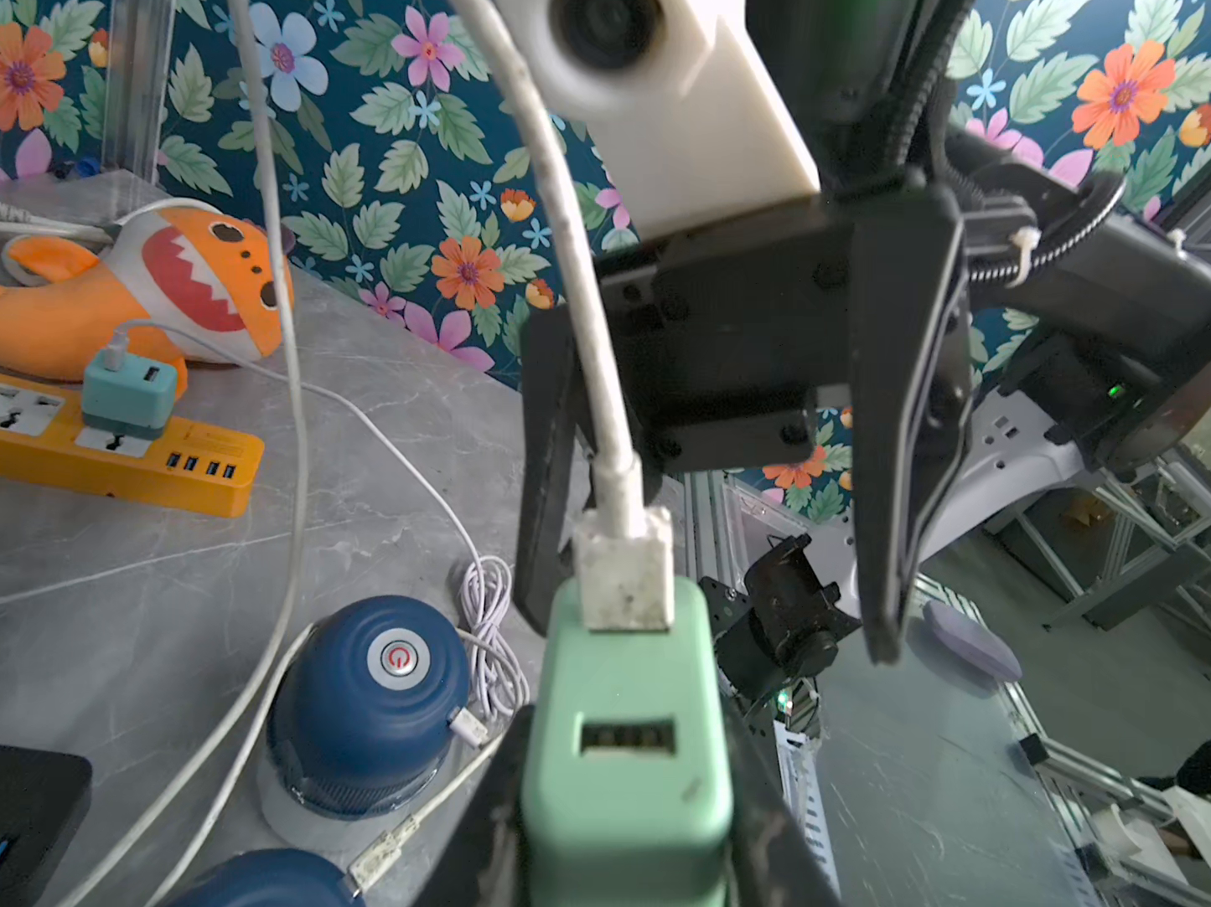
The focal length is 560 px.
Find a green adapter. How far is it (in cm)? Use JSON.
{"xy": [626, 777], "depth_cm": 6.8}
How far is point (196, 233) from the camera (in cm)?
44.1
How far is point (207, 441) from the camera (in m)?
0.397
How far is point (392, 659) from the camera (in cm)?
27.6
